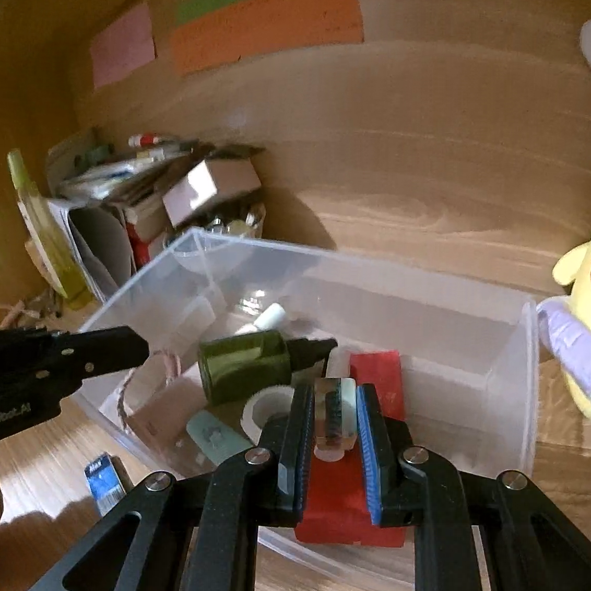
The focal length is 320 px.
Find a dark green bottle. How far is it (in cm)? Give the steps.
Pixel: (242, 365)
Edge pixels: (263, 332), (274, 385)
Size in pixels = √((274 - 263)² + (385 - 332)²) = 54 px
Actual size ≈ 3.3 cm
Distance from the camera = focal length × actual size / size in pixels = 320 × 3.3 / 54 = 19.6 cm
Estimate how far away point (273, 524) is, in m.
0.062
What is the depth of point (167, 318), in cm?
23.6
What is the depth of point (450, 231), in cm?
27.0
